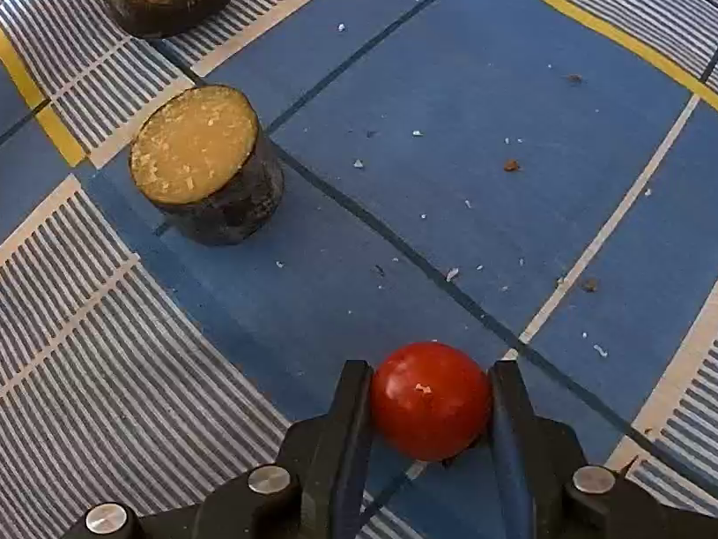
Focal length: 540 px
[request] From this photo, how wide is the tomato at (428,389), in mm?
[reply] 26 millimetres
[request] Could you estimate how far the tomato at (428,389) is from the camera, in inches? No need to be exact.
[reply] 4 inches
